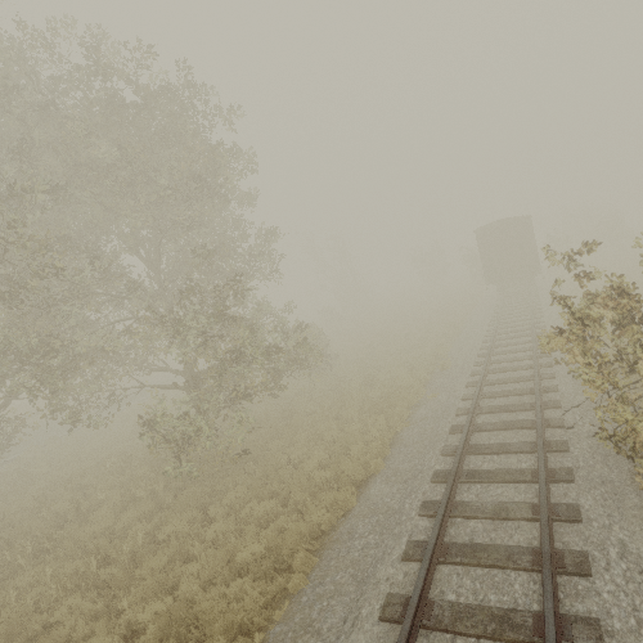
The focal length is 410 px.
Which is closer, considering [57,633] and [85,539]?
[57,633]

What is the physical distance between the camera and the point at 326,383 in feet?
61.5

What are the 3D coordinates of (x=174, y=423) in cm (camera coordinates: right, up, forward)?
(-360, -253, 1037)

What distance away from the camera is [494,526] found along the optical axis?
20.6ft

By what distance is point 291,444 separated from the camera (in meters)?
13.1

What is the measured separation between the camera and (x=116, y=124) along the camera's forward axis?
37.5ft

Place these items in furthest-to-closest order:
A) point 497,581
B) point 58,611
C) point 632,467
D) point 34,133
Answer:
point 34,133 > point 58,611 > point 632,467 > point 497,581

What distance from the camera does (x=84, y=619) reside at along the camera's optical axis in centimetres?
767

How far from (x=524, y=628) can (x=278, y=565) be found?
4.68m

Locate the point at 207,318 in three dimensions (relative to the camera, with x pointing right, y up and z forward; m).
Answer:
(-2.94, 0.07, 10.92)

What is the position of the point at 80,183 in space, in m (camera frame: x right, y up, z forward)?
(-6.70, 3.86, 11.87)

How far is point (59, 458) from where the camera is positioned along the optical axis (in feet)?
59.7

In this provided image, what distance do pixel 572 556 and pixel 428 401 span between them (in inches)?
291

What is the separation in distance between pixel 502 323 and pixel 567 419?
11.2 meters

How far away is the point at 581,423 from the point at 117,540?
10.5 metres

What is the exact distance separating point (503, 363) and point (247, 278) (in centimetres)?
993

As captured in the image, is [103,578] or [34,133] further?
[34,133]

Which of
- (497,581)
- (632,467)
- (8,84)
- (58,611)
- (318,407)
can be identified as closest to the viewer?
(497,581)

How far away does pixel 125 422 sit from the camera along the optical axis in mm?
21294

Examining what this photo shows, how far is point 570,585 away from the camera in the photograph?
4.92m

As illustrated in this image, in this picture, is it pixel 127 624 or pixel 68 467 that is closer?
pixel 127 624

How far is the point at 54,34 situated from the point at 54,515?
43.0ft

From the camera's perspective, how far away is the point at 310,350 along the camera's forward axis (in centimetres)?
1382
